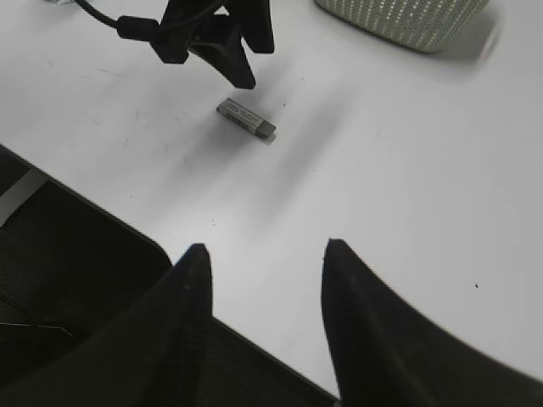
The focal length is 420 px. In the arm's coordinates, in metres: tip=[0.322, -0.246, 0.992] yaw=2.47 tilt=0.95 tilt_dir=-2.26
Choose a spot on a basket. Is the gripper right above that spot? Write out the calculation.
Basket: at (422, 25)
Where the gripper would land: (257, 367)
Gap right in the picture ≈ 0.172 m
Gap up in the picture ≈ 0.323 m
Picture right, in the arm's axes = (cos(yaw), sin(yaw)) = (cos(2.47), sin(2.47)) = (-0.783, 0.622)
Picture up, in the arm's axes = (-sin(yaw), cos(yaw)) = (-0.622, -0.783)
Move = gap right × picture right + gap up × picture up = 0.172 × (-0.783, 0.622) + 0.323 × (-0.622, -0.783) = (-0.336, -0.146) m
Goal = tip + move = (0.322, -0.246) + (-0.336, -0.146) = (-0.014, -0.392) m
Distance to move = √((-0.336)² + (-0.146)²) = 0.366 m
Lined up (within 0.02 m)? 0.366 ≥ 0.02, so no
